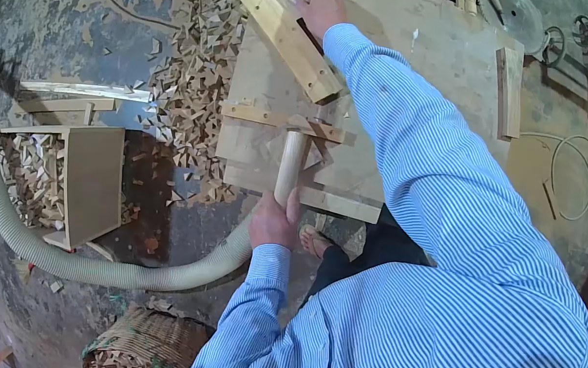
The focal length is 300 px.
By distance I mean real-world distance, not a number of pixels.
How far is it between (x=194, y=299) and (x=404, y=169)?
1.60 meters

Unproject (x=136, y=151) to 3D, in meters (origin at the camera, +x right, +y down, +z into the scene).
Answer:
(-0.824, -0.196, 1.432)

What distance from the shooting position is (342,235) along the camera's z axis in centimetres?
146.5

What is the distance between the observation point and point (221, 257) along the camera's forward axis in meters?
1.48

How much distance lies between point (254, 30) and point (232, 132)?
0.23 metres

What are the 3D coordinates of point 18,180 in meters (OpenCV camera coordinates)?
(-1.413, -0.088, 1.066)

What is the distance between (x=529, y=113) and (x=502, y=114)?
1235mm

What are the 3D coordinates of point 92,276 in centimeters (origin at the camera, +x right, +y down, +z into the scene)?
(-136.5, 58.2, 162.7)

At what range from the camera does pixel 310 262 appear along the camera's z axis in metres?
1.54

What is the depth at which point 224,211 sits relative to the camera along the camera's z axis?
59.49 inches

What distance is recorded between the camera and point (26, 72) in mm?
1543

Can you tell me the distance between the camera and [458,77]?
21.27 inches

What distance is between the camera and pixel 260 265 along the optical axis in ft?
1.70

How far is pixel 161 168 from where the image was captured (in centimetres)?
147.6

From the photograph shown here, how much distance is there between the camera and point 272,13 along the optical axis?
54.2 centimetres
